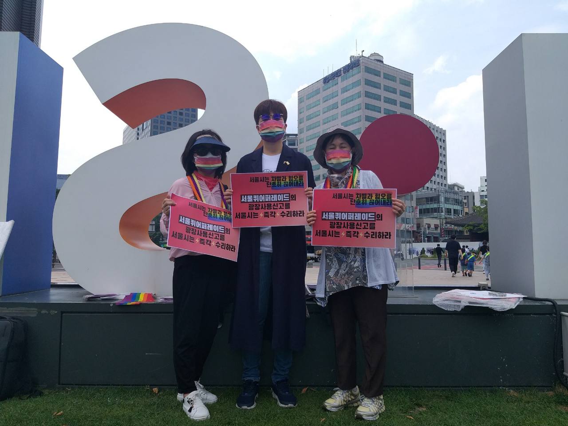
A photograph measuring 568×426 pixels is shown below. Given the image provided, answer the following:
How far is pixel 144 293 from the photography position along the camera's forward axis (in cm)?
340

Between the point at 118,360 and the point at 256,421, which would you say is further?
the point at 118,360

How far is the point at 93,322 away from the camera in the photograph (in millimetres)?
3133

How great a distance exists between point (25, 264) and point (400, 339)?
3771 mm

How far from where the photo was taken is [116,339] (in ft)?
10.2

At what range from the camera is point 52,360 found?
309 cm

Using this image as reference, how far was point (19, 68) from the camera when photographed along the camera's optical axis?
3844mm

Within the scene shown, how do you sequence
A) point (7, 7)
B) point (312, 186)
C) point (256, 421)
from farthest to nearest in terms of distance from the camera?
point (7, 7)
point (312, 186)
point (256, 421)

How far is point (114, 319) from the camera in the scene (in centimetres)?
313

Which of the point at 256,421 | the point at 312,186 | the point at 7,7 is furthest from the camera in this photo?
the point at 7,7

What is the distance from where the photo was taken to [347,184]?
2.84 meters

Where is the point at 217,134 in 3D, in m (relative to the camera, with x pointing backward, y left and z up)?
(-3.16, 0.56, 0.66)

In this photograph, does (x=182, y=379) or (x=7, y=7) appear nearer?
(x=182, y=379)

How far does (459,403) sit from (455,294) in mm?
801

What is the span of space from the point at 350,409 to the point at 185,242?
1.64 metres

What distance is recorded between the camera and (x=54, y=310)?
3.14 m

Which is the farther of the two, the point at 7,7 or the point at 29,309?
the point at 7,7

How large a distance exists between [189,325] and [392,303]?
1617 millimetres

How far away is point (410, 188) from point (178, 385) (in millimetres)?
2690

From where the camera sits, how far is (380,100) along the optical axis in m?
60.7

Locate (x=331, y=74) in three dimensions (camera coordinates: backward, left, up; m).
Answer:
(-65.69, -8.26, 24.01)

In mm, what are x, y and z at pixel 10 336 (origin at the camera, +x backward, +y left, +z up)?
(-2846, 2052, -927)

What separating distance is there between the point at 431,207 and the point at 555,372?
75.2m
